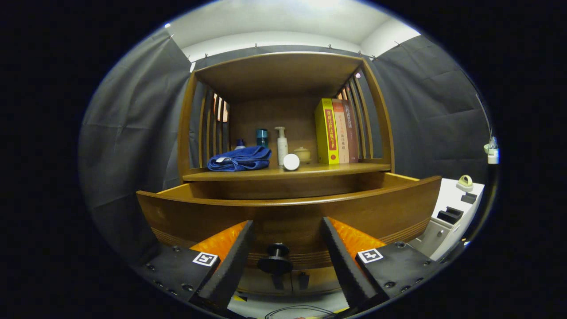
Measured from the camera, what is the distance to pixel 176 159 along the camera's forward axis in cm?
82.2

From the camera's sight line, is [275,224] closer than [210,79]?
Yes

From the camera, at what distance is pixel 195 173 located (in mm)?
377

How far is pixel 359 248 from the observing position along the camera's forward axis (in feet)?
0.26

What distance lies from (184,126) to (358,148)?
586mm

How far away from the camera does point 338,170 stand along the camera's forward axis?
0.32 metres

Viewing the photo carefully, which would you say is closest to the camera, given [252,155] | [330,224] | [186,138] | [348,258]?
[348,258]

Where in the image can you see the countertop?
[336,169]

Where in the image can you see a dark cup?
(262,137)

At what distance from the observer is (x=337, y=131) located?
19.42 inches

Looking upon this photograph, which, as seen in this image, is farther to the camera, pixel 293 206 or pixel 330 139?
pixel 330 139

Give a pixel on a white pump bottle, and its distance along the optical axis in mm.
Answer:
(281,145), 615 mm

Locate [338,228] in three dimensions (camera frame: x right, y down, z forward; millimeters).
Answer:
(48, 68, 117)

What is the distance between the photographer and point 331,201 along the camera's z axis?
0.476 ft

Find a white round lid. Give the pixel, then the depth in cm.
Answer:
(291, 161), 37.9 cm

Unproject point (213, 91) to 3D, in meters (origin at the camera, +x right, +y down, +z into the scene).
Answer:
(-0.301, -0.348, 0.464)

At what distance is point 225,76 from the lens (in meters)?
0.38

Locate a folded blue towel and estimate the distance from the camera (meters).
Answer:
(240, 159), 0.431 meters

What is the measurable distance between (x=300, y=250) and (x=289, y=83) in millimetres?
598

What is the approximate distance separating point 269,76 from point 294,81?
0.11 metres

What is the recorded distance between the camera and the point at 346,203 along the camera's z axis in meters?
0.14

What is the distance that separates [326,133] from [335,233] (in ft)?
1.48
